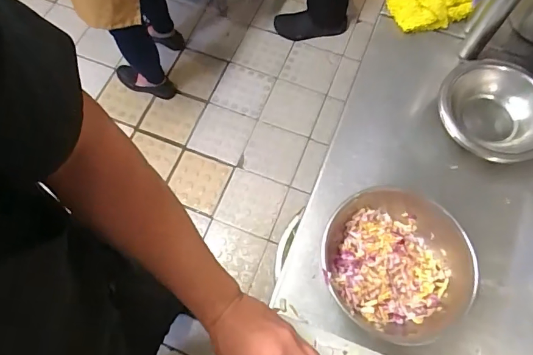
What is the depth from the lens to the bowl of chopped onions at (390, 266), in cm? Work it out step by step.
Edges: (400, 189), (400, 345)
Real size across the view ≈ 19.0 cm
Apparent size = 345 - 189 = 156 px
Focal length ≈ 430 px
Distance from the camera = focal length × real size / apparent size = 430 × 19.0 / 156 = 52.4 cm
